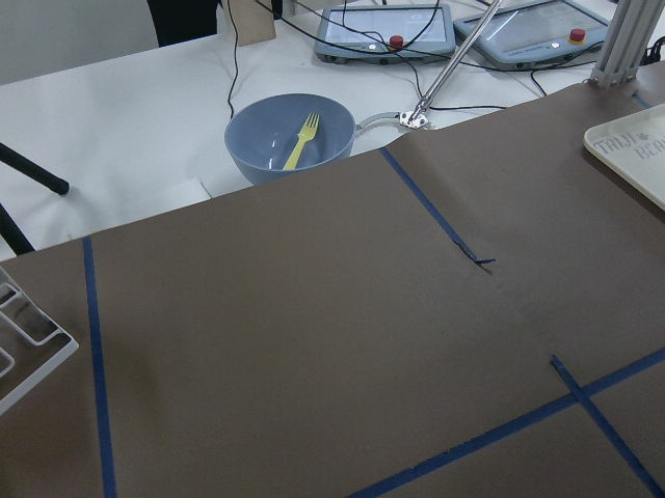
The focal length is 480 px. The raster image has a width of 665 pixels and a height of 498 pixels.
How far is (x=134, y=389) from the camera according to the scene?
1.429 ft

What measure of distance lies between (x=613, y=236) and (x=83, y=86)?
979mm

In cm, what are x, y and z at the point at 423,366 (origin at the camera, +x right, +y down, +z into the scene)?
(8.3, 10.5, 44.2)

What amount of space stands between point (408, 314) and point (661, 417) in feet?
0.749

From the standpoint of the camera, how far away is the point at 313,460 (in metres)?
0.391

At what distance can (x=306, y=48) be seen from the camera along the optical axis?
1045 mm

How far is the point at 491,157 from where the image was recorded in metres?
0.632

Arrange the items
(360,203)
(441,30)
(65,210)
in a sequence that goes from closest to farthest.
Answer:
(360,203)
(65,210)
(441,30)

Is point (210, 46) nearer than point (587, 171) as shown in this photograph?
No

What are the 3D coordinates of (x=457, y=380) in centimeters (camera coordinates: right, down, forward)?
(11.2, 11.5, 43.3)

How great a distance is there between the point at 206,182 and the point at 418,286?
0.428 metres

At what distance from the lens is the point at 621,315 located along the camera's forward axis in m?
0.472

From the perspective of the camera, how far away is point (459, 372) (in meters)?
0.437

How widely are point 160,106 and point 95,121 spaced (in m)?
0.121

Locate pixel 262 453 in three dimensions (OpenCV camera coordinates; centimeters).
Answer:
(-5.8, 16.6, 39.6)

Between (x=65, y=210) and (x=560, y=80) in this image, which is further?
(x=560, y=80)

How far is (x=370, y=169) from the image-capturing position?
24.46 inches

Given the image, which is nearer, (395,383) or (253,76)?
(395,383)

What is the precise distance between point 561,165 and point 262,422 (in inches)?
19.01

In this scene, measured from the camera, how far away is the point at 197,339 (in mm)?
467

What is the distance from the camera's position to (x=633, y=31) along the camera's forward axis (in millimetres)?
663

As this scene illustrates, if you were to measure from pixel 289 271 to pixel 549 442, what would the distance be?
289 mm

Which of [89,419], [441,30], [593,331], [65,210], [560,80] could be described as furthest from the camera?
[441,30]
